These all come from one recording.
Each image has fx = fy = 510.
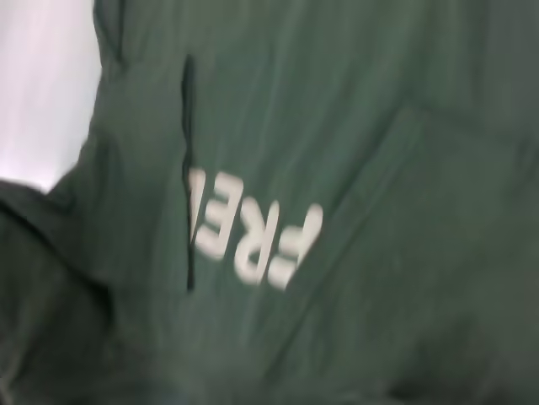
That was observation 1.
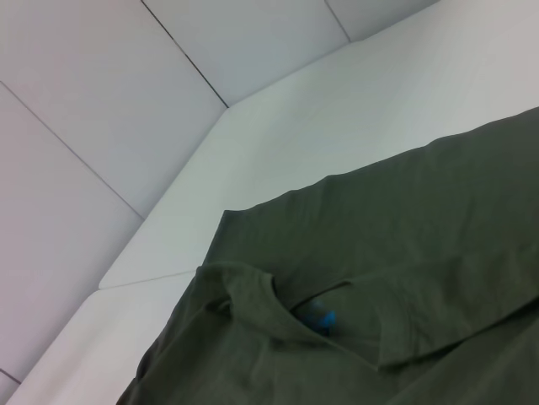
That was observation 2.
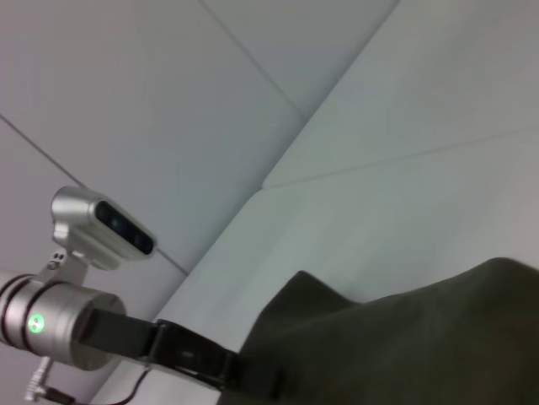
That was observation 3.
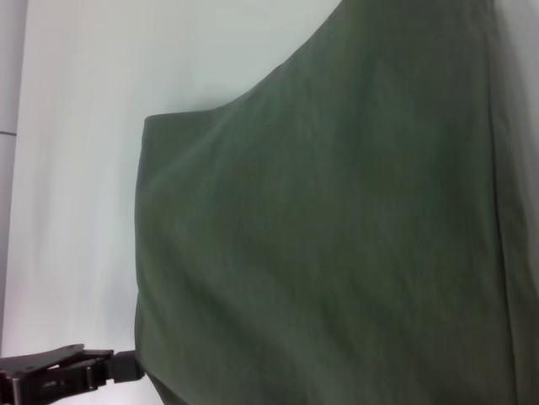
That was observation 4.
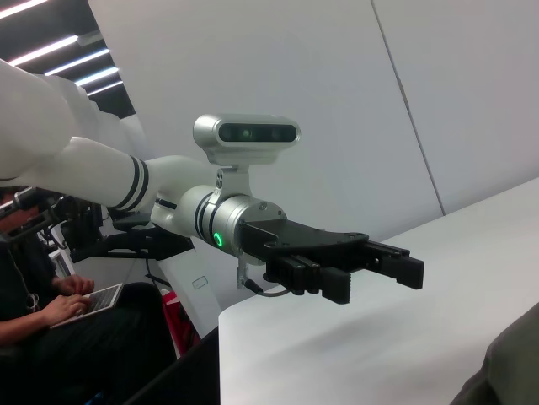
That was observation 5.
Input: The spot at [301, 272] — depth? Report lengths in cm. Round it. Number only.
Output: 34
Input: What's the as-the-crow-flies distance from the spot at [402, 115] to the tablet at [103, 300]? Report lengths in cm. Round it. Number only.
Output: 139
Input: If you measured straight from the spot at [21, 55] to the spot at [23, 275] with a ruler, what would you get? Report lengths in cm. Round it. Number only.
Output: 356
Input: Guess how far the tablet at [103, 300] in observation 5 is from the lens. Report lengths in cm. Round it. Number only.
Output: 184
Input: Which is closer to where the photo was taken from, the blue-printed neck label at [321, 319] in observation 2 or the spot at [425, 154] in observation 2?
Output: blue-printed neck label at [321, 319] in observation 2
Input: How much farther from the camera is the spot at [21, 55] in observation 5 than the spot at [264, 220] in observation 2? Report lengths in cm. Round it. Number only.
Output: 393
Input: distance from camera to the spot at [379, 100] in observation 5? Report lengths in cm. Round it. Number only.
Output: 82
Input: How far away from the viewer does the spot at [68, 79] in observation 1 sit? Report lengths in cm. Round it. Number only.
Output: 55
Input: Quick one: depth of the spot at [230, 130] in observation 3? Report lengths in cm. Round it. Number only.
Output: 95
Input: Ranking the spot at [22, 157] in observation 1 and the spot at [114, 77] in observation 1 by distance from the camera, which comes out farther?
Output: spot at [22, 157] in observation 1
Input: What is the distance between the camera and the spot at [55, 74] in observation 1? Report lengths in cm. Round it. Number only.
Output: 58
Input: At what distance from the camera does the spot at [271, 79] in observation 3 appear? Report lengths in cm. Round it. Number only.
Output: 100
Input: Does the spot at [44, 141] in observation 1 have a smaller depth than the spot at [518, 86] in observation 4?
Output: No.
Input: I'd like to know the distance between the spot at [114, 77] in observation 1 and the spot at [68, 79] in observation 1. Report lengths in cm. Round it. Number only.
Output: 12
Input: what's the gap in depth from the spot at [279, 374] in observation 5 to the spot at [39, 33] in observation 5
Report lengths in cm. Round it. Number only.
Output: 392
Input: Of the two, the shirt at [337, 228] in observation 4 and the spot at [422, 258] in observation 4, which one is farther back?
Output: shirt at [337, 228] in observation 4
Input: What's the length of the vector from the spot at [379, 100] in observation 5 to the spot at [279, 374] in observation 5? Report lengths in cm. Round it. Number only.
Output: 48
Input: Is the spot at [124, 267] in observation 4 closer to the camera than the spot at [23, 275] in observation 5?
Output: Yes.
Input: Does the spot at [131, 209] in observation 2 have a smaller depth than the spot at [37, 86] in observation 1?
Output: No.
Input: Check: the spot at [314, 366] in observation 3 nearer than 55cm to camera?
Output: Yes.
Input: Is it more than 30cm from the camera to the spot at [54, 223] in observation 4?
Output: Yes.
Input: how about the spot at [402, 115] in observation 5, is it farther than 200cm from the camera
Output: No.
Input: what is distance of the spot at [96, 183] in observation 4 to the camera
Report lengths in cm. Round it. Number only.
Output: 51
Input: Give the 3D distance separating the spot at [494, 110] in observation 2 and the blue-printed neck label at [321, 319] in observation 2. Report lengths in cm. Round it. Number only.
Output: 30
